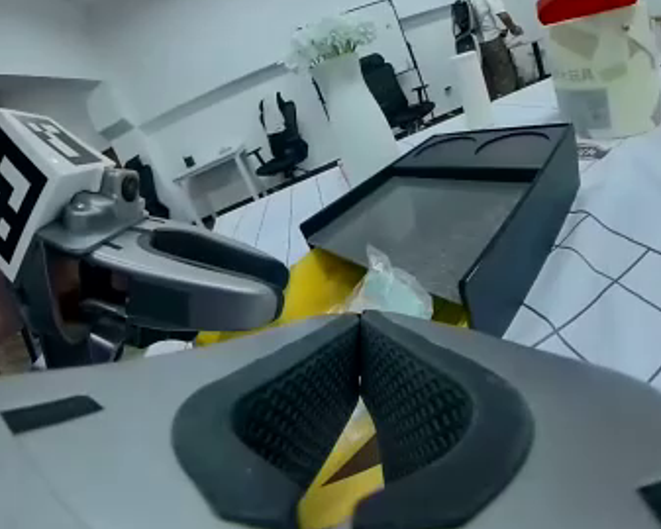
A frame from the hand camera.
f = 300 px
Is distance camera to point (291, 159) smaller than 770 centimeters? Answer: yes
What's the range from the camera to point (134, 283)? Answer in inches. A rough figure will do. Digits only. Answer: 6
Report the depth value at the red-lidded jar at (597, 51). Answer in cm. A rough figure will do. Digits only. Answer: 23
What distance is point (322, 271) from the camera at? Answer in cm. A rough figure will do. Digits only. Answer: 34
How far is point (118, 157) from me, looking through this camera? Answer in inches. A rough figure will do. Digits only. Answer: 124
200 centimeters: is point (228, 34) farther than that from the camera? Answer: yes
